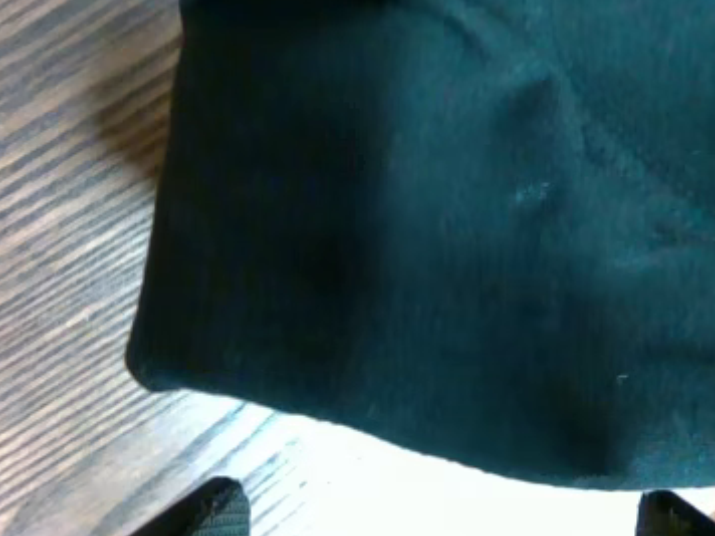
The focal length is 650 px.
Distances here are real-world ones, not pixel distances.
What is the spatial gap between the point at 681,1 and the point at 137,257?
0.441ft

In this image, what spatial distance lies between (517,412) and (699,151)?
67 millimetres

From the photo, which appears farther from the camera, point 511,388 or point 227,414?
point 227,414

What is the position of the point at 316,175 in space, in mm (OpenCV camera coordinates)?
(-6, -14, 103)

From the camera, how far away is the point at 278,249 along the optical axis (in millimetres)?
104

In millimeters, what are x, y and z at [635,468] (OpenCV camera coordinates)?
(44, 32, 98)

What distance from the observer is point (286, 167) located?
0.341ft

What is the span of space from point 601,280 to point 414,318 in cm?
3.4

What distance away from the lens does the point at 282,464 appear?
7.89 inches

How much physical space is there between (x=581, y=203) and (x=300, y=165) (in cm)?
4.8

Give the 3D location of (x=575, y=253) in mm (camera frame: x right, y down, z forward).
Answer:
(37, -2, 108)

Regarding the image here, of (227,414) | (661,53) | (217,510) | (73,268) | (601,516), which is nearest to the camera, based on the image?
(217,510)

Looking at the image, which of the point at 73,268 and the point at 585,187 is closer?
the point at 585,187

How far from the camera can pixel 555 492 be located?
0.234m

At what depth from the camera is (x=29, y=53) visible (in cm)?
14.0

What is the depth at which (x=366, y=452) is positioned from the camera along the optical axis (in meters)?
0.205

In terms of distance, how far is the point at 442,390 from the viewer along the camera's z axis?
4.01 inches

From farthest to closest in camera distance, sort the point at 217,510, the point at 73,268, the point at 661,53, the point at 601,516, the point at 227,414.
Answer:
1. the point at 601,516
2. the point at 227,414
3. the point at 73,268
4. the point at 661,53
5. the point at 217,510

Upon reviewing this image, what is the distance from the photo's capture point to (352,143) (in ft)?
0.336

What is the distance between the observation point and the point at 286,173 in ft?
0.341

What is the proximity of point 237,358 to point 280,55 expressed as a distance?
0.048 m

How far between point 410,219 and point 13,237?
0.325ft

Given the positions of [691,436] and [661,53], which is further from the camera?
[661,53]
